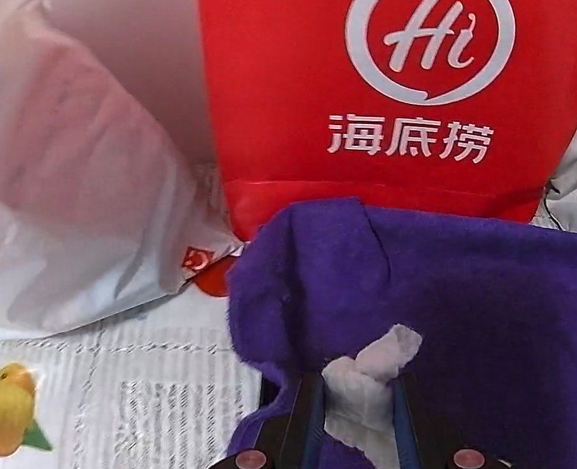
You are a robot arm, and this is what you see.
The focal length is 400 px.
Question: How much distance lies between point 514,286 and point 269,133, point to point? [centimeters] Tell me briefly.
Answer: ~19.6 centimeters

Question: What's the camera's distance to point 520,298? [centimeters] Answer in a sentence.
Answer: I'd estimate 24.0 centimeters.

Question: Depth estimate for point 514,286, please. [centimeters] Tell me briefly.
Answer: Estimated at 24.6 centimeters.

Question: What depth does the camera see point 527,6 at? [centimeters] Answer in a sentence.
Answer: I'd say 14.7 centimeters.

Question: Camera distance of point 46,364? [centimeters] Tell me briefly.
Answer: 21.9 centimeters from the camera.

